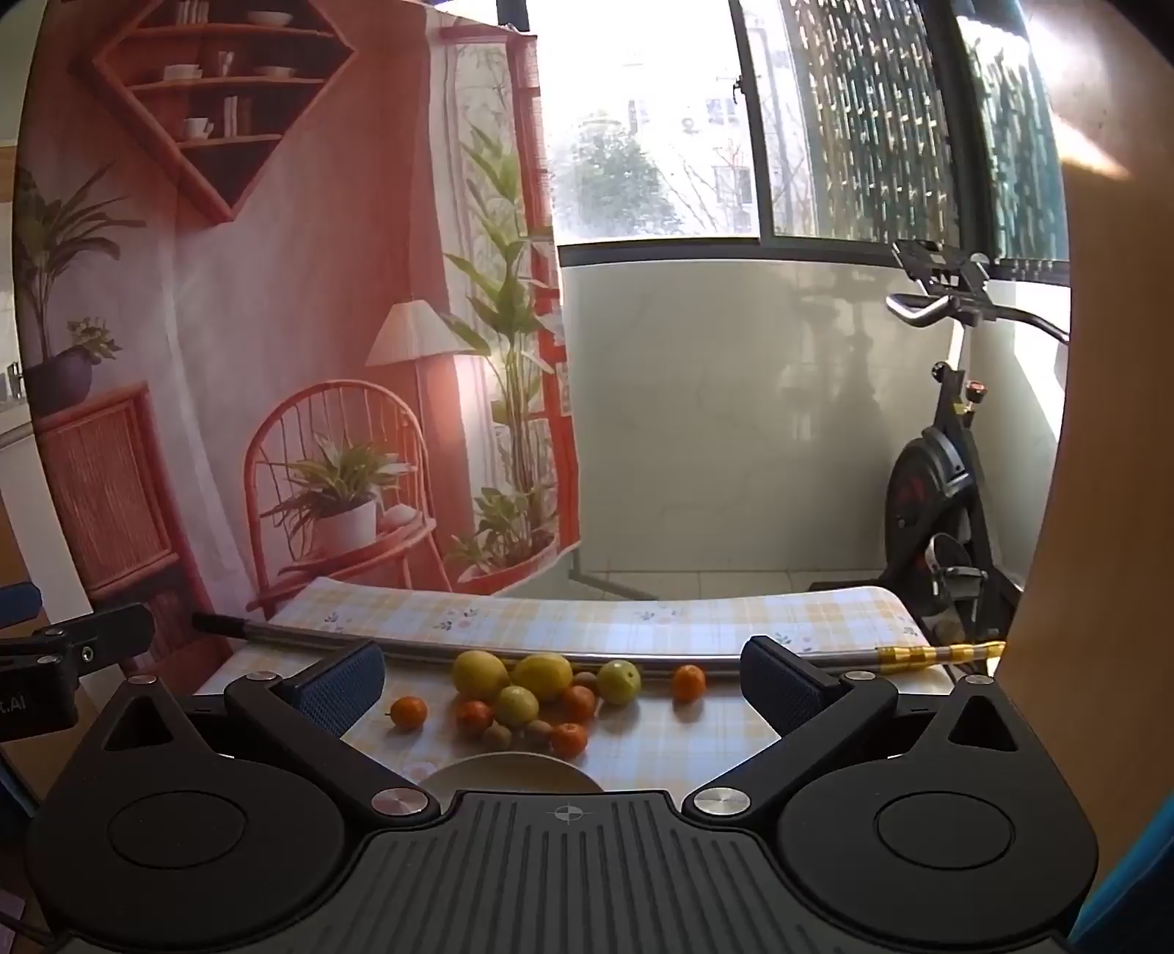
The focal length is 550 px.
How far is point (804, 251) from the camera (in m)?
1.36
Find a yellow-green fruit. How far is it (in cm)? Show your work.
Pixel: (478, 674)
Opposite edges: (452, 669), (508, 681)
Size in pixels = sqrt((508 - 452)^2 + (681 - 669)^2) = 57 px
Real size ≈ 6.3 cm
Distance from the camera = focal length * real size / size in pixels = 550 * 6.3 / 57 = 60.8 cm
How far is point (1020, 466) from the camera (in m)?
1.01
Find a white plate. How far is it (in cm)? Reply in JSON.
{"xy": [495, 770], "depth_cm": 46.1}
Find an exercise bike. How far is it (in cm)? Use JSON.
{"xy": [939, 541], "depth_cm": 82.9}
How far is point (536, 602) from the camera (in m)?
0.78
